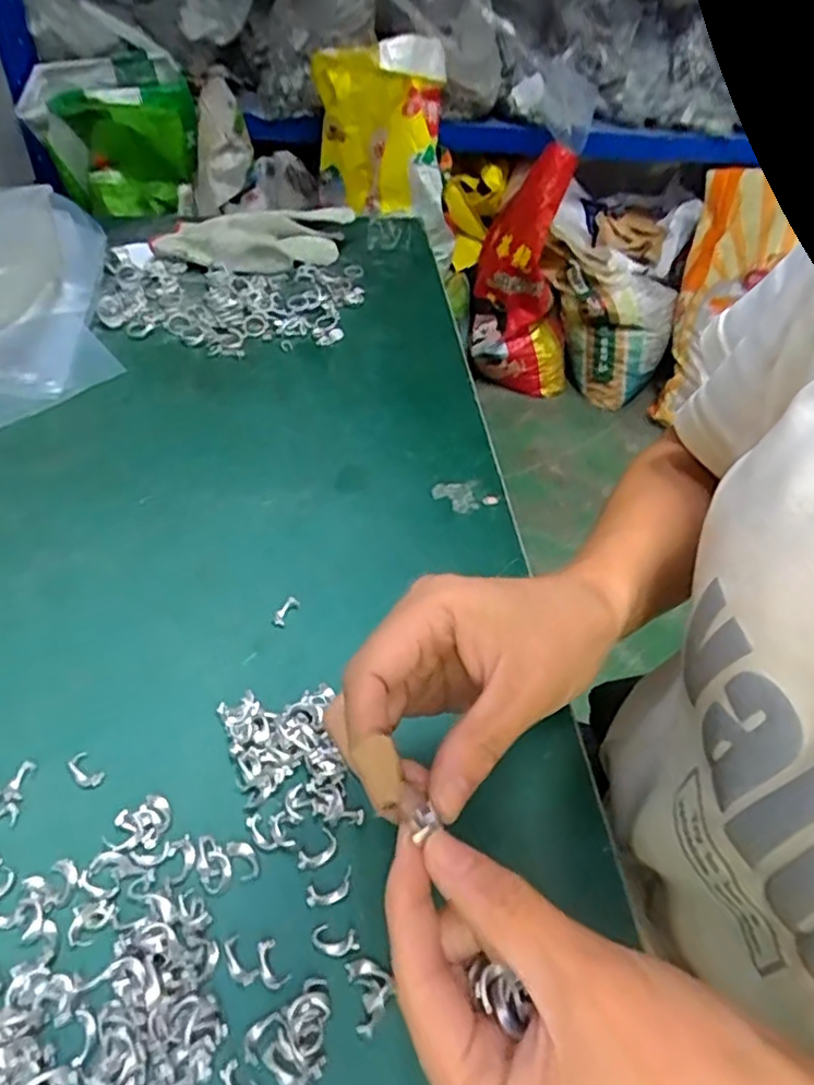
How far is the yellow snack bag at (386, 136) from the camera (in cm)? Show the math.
Edges: (384, 40), (382, 215)
Real size: about 37.3 cm
Size in pixels = sqrt((384 - 382)^2 + (215 - 40)^2) = 175 px
Focal length: about 690 px
Distance from the camera = focal length * real size / size in pixels = 690 * 37.3 / 175 = 147.1 cm
